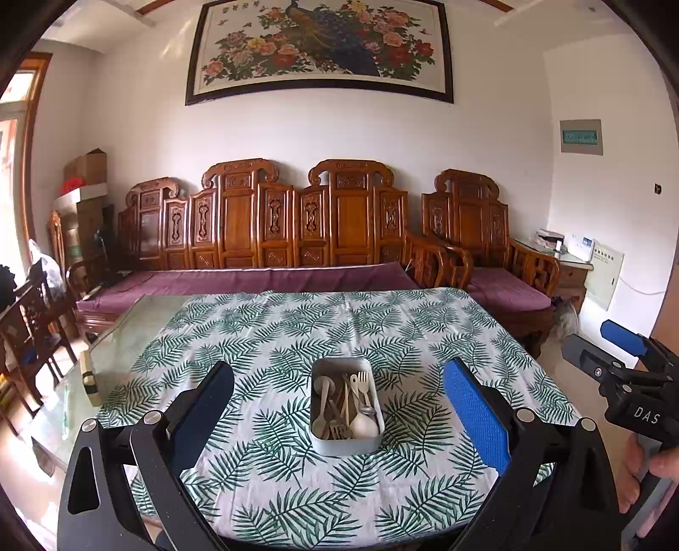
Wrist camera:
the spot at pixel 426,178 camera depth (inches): 60.6
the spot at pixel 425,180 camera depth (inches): 60.9
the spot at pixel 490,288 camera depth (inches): 47.6
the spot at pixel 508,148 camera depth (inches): 56.8
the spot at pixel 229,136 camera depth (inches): 53.8
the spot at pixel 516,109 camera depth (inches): 51.6
